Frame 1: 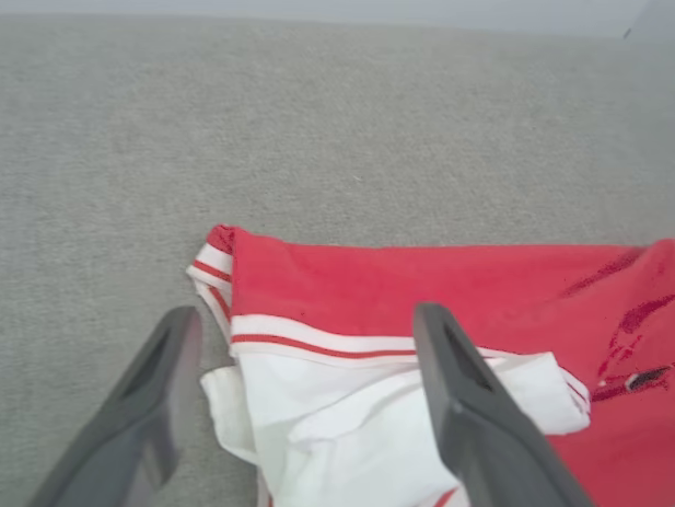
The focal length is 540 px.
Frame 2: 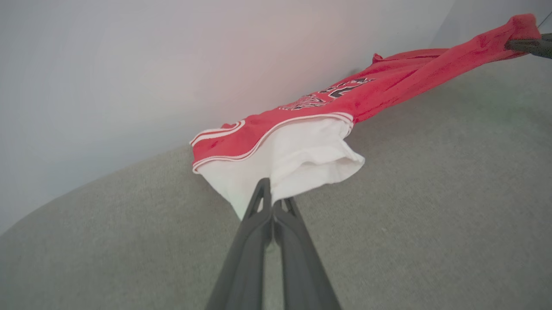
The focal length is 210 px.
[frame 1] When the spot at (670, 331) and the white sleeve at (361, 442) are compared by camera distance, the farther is the spot at (670, 331).
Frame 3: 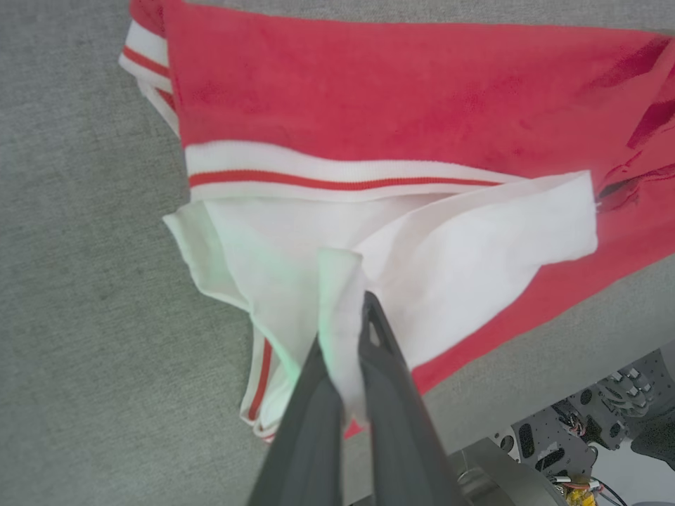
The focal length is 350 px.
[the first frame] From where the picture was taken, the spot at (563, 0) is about sixty-nine centimetres away.
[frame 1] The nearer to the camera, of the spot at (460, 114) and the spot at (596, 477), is the spot at (596, 477).
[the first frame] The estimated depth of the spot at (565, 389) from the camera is twenty-four centimetres.
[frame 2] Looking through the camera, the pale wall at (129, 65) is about thirty-one centimetres away.
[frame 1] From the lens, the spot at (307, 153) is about thirty-two centimetres away.
